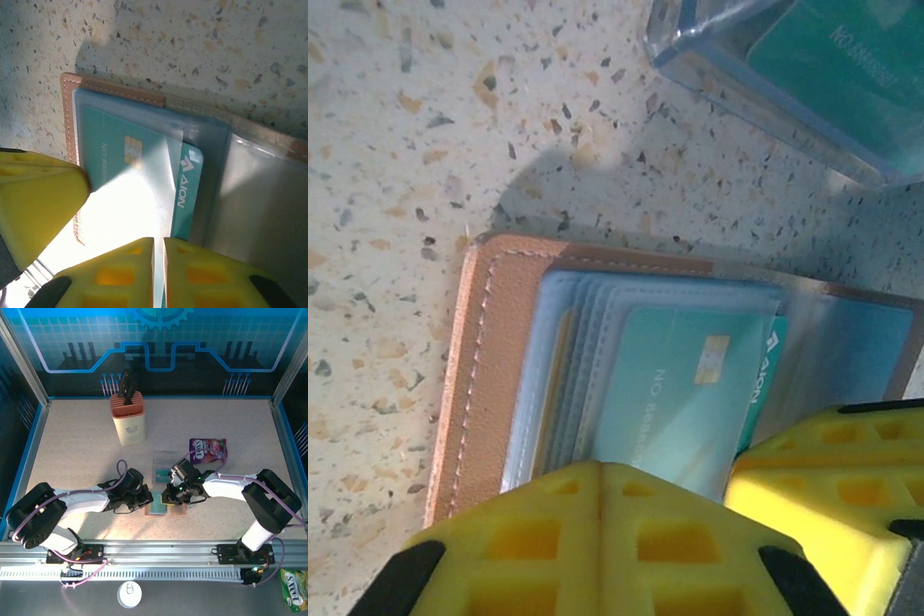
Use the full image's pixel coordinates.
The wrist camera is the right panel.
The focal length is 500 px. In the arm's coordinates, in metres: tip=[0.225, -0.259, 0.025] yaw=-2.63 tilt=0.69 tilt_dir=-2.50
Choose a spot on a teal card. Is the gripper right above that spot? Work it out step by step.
Teal card: at (850, 77)
Going straight down, the gripper lands at: (553, 450)
Gap right in the picture ≈ 0.066 m
Gap up in the picture ≈ 0.072 m
Picture right, in the arm's axes = (cos(yaw), sin(yaw)) = (cos(-2.63), sin(-2.63)) = (-0.872, -0.490)
Picture up, in the arm's axes = (-sin(yaw), cos(yaw)) = (0.490, -0.872)
Move = gap right × picture right + gap up × picture up = 0.066 × (-0.872, -0.490) + 0.072 × (0.490, -0.872) = (-0.022, -0.095) m
Target = tip + move = (0.225, -0.259) + (-0.022, -0.095) = (0.203, -0.354) m
Length of the move = √((-0.022)² + (-0.095)²) = 0.098 m
Lined up (within 0.02 m)? 0.098 ≥ 0.02, so no
